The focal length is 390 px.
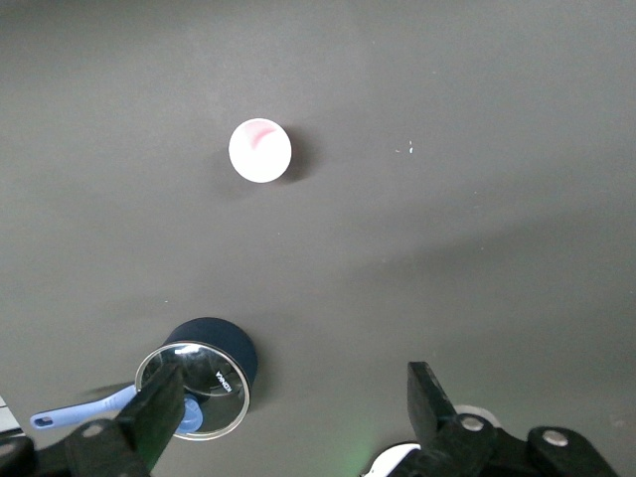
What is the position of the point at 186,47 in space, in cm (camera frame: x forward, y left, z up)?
(51.0, 18.0, 26.1)

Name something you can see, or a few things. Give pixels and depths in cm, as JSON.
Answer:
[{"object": "pink cup", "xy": [259, 150], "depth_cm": 51.2}]

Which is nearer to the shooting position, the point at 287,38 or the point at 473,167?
the point at 287,38

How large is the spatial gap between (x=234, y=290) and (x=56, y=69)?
0.397 m

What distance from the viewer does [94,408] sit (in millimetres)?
577

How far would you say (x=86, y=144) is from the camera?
0.552 m

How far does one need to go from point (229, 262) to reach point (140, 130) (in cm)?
22.8

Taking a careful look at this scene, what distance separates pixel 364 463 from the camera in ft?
2.286

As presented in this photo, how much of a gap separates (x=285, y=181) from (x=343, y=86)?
151mm

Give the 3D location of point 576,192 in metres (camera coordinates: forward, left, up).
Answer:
(0.544, -0.365, 0.072)

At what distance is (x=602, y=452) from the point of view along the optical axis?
2.191 feet

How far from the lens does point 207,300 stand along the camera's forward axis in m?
0.616

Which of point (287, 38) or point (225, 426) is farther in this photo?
point (225, 426)

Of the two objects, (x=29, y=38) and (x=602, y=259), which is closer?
(x=29, y=38)

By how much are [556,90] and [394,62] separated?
0.221 metres

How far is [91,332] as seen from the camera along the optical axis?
2.102ft

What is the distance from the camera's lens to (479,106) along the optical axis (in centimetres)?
51.7

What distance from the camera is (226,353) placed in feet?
1.797
